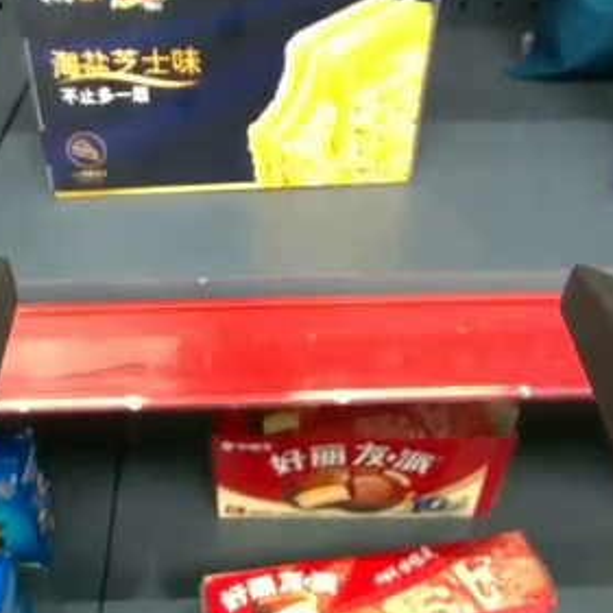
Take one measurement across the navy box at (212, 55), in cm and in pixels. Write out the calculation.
Real size: about 18.8 cm
Edge pixels: (26, 62), (434, 47)
Size in the image = sqrt((434 - 26)^2 + (62 - 47)^2) = 408 px
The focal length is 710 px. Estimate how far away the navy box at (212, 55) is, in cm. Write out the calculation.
Depth = focal length * real size / size in the image = 710 * 18.8 / 408 = 32.7 cm
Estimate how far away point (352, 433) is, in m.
0.665
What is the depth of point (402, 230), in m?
0.328
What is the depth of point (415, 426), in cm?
65.8
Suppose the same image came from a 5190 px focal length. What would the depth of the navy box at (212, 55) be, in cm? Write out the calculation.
Depth = focal length * real size / size in the image = 5190 * 18.8 / 408 = 239.1 cm
